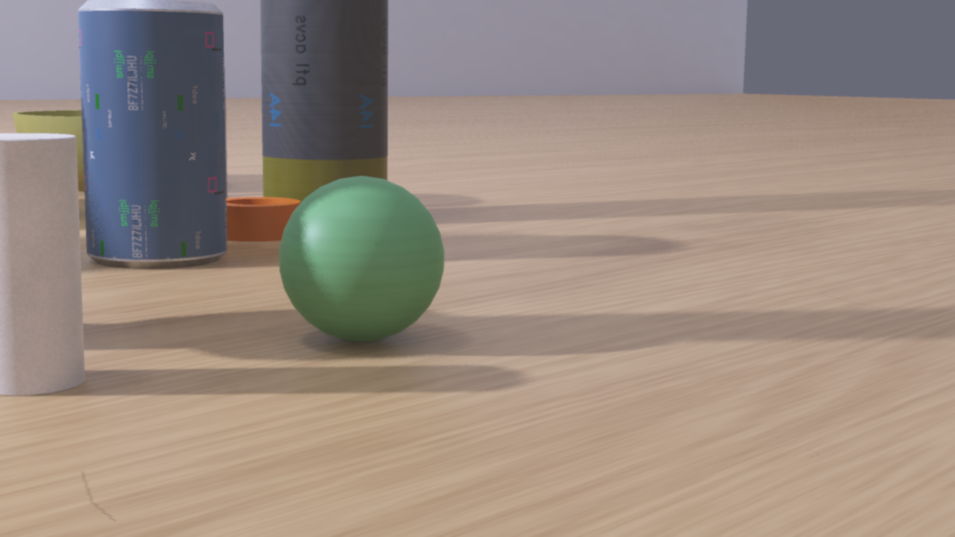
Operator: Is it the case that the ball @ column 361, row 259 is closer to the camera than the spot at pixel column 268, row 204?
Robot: Yep
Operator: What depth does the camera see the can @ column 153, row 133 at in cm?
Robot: 56.5 cm
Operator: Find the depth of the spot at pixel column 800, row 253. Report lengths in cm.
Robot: 65.7 cm
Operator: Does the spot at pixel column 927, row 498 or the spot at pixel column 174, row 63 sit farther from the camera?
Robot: The spot at pixel column 174, row 63
